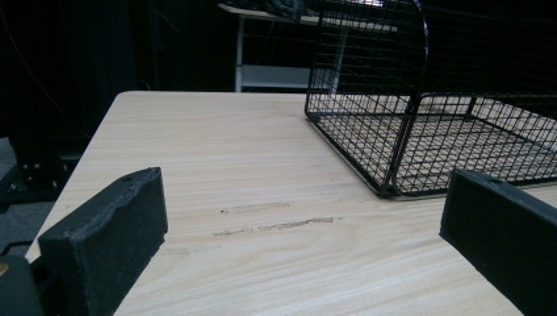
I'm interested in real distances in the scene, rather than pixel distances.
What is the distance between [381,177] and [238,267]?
181 mm

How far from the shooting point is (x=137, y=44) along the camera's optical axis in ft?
4.554

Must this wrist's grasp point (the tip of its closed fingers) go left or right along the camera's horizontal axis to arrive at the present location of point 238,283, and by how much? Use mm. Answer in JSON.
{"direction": "left", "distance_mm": 34}

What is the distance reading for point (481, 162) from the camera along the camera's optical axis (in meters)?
0.350

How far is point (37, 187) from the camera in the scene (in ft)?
3.929

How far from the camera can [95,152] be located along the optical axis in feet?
0.953

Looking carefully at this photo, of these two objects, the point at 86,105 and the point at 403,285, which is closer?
the point at 403,285

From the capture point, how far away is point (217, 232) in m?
0.206

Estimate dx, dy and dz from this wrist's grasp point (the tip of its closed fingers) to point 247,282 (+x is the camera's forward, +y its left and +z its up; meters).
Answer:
(0.058, 0.028, -0.067)

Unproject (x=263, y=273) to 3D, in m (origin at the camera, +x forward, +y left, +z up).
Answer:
(0.179, 0.010, -0.072)

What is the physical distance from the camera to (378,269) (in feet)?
0.622

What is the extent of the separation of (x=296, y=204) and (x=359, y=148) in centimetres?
14.0

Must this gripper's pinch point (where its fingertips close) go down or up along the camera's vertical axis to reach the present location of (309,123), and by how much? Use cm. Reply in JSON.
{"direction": "up", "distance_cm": 5.8}

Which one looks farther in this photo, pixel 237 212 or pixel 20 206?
pixel 20 206

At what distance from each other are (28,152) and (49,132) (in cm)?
20.2

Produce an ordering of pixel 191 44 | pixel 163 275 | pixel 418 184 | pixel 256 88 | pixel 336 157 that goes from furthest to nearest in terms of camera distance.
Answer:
pixel 256 88 > pixel 191 44 > pixel 336 157 > pixel 418 184 > pixel 163 275

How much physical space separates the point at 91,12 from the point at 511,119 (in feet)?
4.845

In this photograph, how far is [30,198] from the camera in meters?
1.148

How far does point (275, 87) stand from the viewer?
7.108 ft

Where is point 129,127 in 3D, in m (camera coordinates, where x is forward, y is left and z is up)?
(0.349, 0.184, 0.038)

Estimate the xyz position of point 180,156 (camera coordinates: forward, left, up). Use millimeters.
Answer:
(299, 103, 2)

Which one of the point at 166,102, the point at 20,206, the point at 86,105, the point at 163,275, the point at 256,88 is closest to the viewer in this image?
the point at 163,275

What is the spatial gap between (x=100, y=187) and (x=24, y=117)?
46.73 inches

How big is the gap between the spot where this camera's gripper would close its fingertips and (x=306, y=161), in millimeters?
200

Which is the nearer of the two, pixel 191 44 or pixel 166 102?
pixel 166 102

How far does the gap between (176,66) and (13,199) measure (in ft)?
3.251

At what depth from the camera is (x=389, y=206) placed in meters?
0.255
